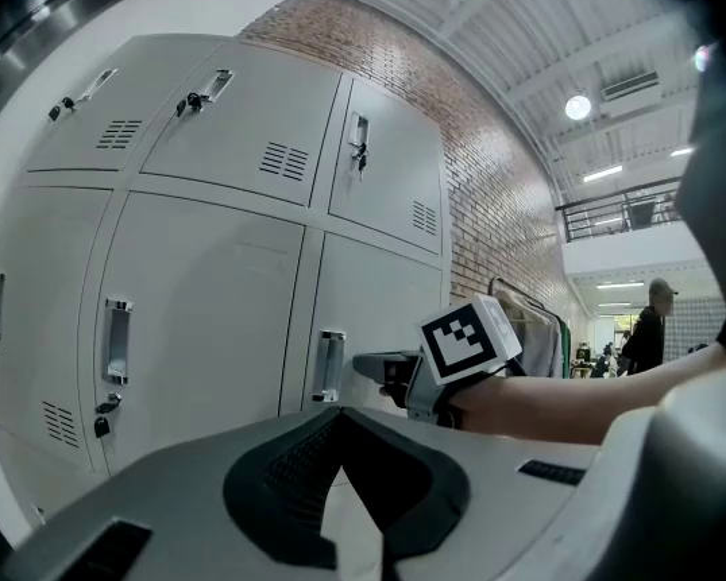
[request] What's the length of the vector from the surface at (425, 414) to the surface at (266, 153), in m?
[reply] It's about 0.393 metres.
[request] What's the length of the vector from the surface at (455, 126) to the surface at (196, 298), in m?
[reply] It's about 1.992 metres.
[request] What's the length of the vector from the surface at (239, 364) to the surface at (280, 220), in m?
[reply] It's about 0.199 metres.
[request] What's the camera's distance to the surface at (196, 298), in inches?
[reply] I'd estimate 8.0 inches.
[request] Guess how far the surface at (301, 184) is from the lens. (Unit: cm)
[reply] I'd estimate 27.8 centimetres.
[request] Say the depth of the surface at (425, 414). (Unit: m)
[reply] It's 0.175 metres away.
